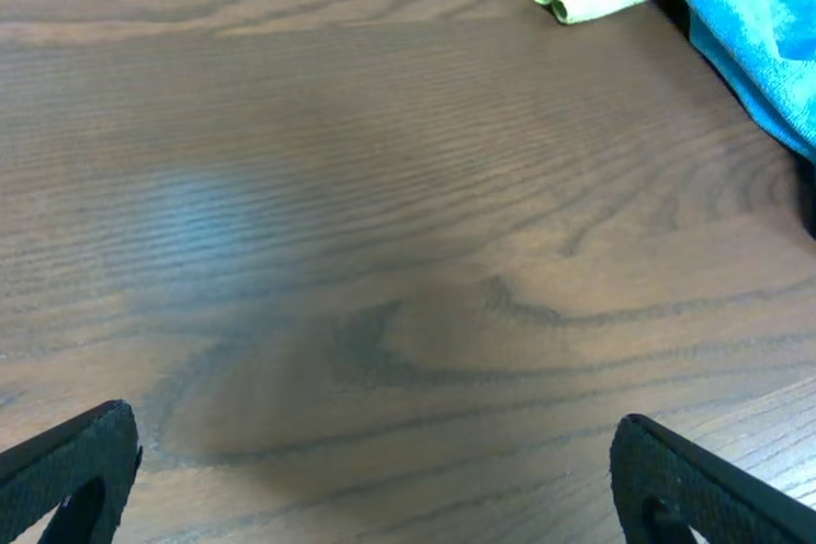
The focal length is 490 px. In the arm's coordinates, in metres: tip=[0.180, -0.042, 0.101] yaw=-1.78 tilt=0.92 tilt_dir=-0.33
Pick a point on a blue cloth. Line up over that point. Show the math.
Blue cloth: at (777, 44)
Going straight down, the gripper lands at: (326, 486)
Gap right in the picture ≈ 0.288 m
Gap up in the picture ≈ 0.277 m
Picture right, in the arm's axes = (cos(yaw), sin(yaw)) = (cos(-1.78), sin(-1.78)) = (-0.208, -0.978)
Picture up, in the arm's axes = (-sin(yaw), cos(yaw)) = (0.978, -0.208)
Move = gap right × picture right + gap up × picture up = 0.288 × (-0.208, -0.978) + 0.277 × (0.978, -0.208) = (0.211, -0.339) m
New position = tip + move = (0.180, -0.042) + (0.211, -0.339) = (0.391, -0.381) m
Length of the move = √(0.211² + (-0.339)²) = 0.399 m
Already lined up (within 0.02 m)? 0.399 ≥ 0.02, so no
